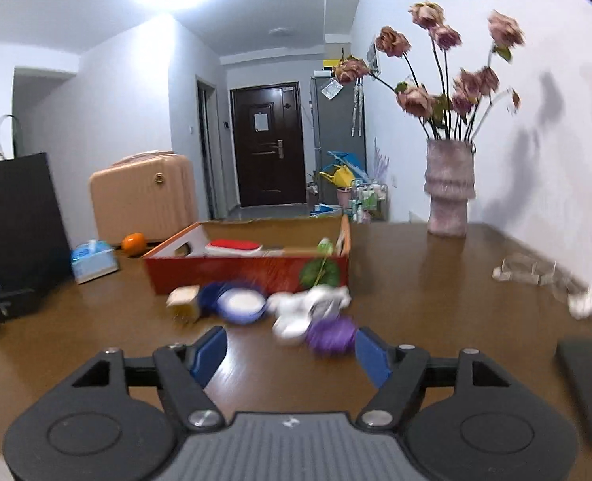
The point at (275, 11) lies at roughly 275.0 cm from the camera.
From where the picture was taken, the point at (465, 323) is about 32.4 cm away.
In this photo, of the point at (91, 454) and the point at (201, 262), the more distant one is the point at (201, 262).
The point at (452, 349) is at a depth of 28.2 cm.
